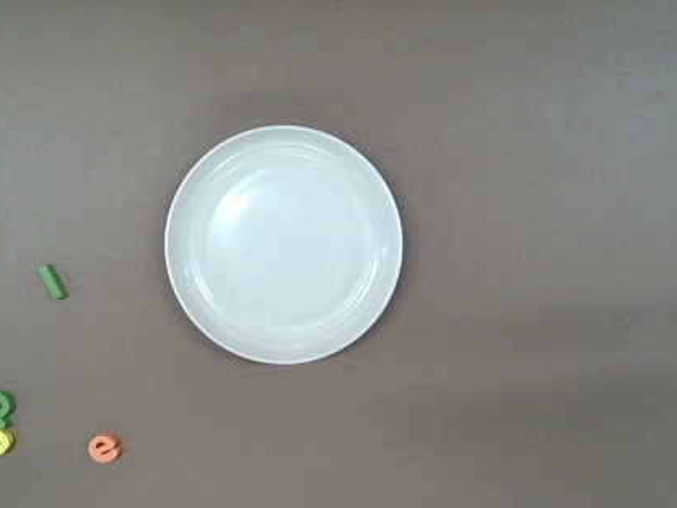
What is the distance between the surface at (474, 13) and the surface at (668, 407), measured point to point?
[a] 38.4 centimeters
[b] 60.4 centimeters
[c] 15.5 centimeters
[d] 24.4 centimeters

a

Estimate the real-world distance between the surface at (38, 494) and the surface at (207, 468).
[a] 16.3 centimeters
[b] 10.5 centimeters
[c] 6.7 centimeters

a

From the camera, how far is the surface at (625, 394)?
[a] 57.0 centimeters
[b] 204.0 centimeters
[c] 386.2 centimeters
[d] 107.8 centimeters

a

Looking at this photo, what's the depth of the surface at (474, 13)?
[a] 30.1 centimeters
[b] 99.6 centimeters
[c] 54.7 centimeters
[d] 181.0 centimeters

c

The surface at (207, 468) is how far from the camera?
[a] 55.8 centimeters
[b] 19.1 centimeters
[c] 32.7 centimeters

a

Check: the surface at (285, 189) nearer than 100 centimeters to camera?
[a] Yes
[b] No

a

